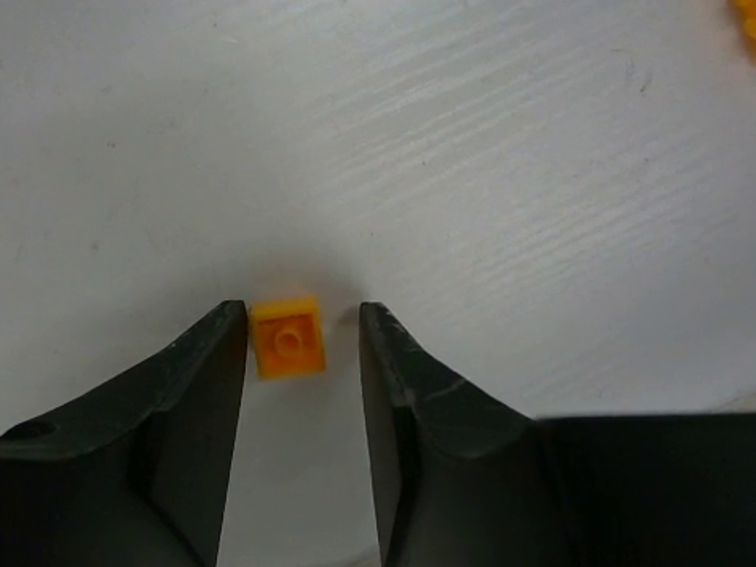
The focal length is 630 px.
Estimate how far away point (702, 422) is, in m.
0.03
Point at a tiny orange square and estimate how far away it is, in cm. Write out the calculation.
Position in the image: (287, 325)
Edges: (282, 300), (292, 376)
Apparent size = √((292 − 282)² + (376 − 300)²) = 77 px
Real size ≈ 1.8 cm
Distance = focal length × real size ÷ apparent size = 630 × 1.8 ÷ 77 = 14.7 cm
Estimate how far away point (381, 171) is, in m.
0.15
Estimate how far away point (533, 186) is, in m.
0.15
